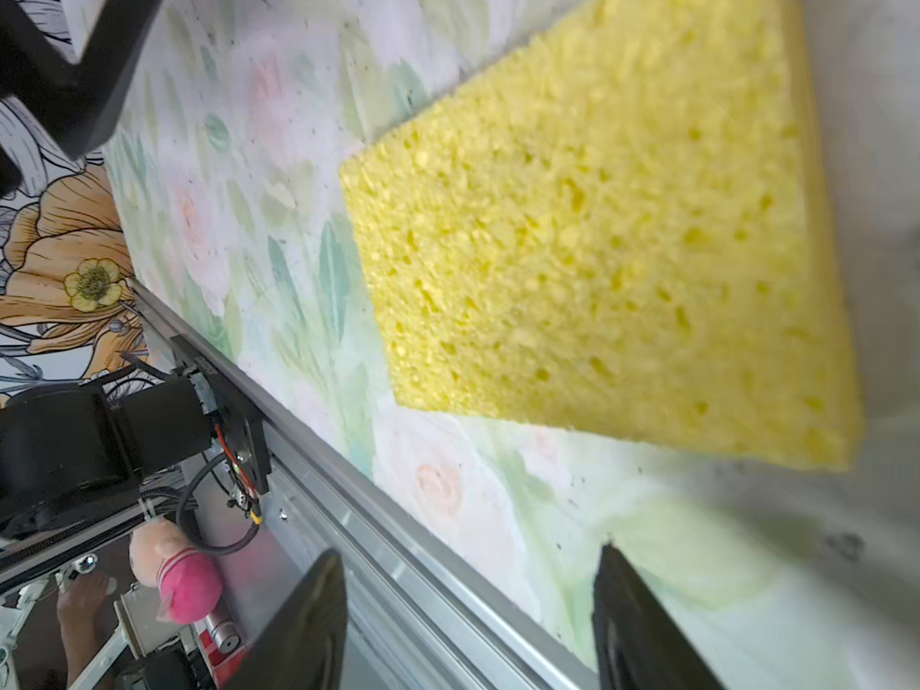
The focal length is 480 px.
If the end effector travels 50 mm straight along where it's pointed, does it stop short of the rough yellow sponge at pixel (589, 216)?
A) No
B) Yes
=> A
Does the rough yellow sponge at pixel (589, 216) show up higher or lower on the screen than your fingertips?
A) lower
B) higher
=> B
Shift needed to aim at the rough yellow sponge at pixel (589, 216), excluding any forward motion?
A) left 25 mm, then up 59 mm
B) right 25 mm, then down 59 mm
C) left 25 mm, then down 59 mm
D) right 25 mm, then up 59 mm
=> D
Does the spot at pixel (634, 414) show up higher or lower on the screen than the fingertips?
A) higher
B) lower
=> A
